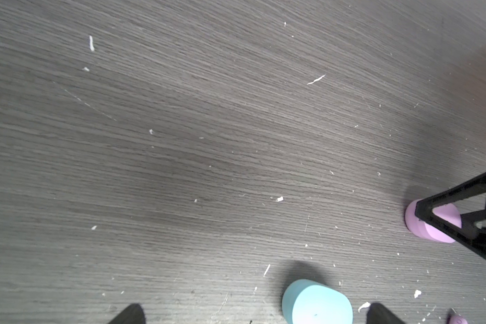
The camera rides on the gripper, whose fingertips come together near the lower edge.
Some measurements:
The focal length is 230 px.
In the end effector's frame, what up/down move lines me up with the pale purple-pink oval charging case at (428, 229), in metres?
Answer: Down: 0.050 metres
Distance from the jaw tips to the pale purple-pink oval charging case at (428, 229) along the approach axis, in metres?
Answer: 0.125 metres
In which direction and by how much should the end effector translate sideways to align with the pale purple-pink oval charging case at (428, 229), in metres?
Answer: Right: 0.177 metres
